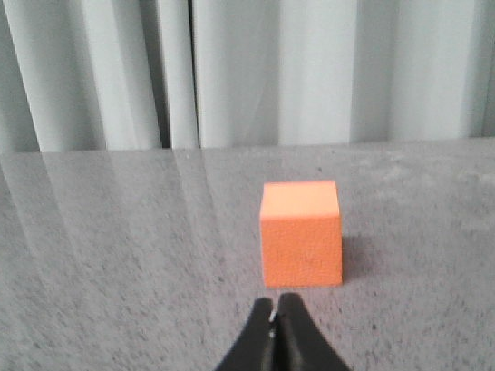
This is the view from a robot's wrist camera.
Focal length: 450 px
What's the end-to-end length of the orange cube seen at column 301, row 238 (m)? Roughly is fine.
0.08

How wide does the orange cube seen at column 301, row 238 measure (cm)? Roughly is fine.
6

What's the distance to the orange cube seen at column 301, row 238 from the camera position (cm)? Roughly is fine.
32

